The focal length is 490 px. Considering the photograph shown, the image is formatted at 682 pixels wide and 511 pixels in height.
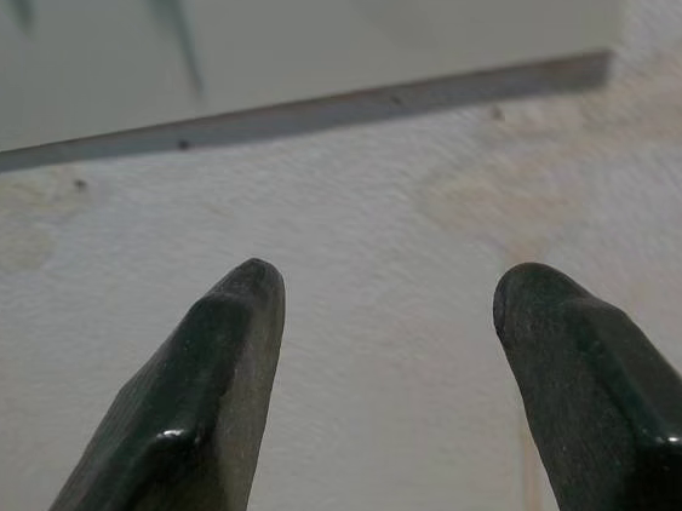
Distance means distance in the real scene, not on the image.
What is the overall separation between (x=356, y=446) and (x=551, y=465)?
0.563 feet

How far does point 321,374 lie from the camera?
219 mm

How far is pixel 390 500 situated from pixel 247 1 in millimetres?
233

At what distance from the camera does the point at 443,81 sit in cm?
15.6

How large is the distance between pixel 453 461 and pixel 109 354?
17.4 cm

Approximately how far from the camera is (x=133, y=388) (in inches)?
2.53

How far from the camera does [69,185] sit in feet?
0.66

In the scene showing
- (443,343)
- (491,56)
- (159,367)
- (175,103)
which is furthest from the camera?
(443,343)

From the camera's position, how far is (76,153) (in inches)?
7.56

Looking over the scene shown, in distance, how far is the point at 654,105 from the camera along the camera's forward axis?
0.486ft

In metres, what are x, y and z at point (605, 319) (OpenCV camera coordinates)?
(0.038, 0.009, 0.070)

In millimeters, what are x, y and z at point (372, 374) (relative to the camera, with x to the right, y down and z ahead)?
(14, 52, 213)

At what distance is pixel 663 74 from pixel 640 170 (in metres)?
0.03

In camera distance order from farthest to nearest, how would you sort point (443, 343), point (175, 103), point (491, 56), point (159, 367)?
point (443, 343) → point (175, 103) → point (491, 56) → point (159, 367)

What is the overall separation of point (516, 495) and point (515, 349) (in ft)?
0.57

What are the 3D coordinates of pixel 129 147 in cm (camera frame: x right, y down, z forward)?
(-8.1, -4.1, 18.7)

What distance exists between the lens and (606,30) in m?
0.14

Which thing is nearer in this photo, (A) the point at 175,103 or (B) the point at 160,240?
(A) the point at 175,103

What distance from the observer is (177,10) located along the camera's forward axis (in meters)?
0.16

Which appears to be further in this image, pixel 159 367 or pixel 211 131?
pixel 211 131

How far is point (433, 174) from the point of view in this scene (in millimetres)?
171

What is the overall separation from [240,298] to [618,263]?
0.491 ft

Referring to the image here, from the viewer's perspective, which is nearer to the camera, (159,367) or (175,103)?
(159,367)
